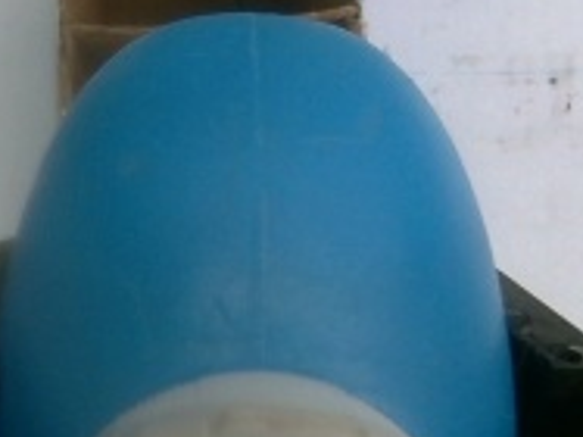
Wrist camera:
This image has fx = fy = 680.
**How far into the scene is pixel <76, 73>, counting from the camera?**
21.7 cm, roughly.

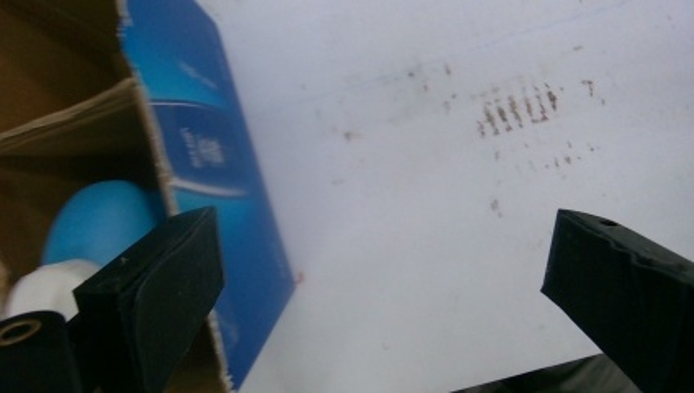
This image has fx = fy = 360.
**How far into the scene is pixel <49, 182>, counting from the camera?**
20.7 cm, roughly.

